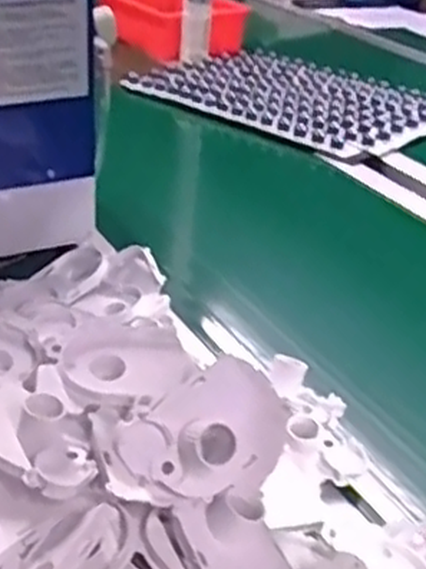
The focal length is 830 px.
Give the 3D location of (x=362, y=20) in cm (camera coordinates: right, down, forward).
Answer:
(30.8, -54.7, 187.7)

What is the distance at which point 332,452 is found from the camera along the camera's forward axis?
2.065 ft

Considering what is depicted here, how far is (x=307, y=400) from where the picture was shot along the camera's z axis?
0.653 metres

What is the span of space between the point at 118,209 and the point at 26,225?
29.17 inches

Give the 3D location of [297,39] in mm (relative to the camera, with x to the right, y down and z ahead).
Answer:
(186, -546, 1998)

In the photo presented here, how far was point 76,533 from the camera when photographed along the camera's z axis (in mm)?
431

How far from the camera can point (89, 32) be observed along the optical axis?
30.40 inches

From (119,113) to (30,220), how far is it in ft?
1.962

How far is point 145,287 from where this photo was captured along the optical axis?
31.12 inches

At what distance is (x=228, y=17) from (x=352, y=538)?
1.156 m

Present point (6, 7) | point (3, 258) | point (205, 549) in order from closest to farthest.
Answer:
point (205, 549) < point (6, 7) < point (3, 258)

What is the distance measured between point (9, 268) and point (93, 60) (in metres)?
0.213

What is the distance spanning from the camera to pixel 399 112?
132.8 centimetres

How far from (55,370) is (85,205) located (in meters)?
0.367

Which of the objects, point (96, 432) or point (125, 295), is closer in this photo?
point (96, 432)

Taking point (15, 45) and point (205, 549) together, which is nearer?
point (205, 549)

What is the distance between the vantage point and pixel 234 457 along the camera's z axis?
0.480 metres

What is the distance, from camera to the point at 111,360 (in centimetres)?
53.7

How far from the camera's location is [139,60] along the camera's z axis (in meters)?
1.482

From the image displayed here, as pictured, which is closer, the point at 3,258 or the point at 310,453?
the point at 310,453

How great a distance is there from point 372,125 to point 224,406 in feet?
2.907

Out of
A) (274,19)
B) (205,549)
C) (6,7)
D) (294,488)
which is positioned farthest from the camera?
(274,19)

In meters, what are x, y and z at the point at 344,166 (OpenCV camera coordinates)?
(0.172, -0.152, 1.154)
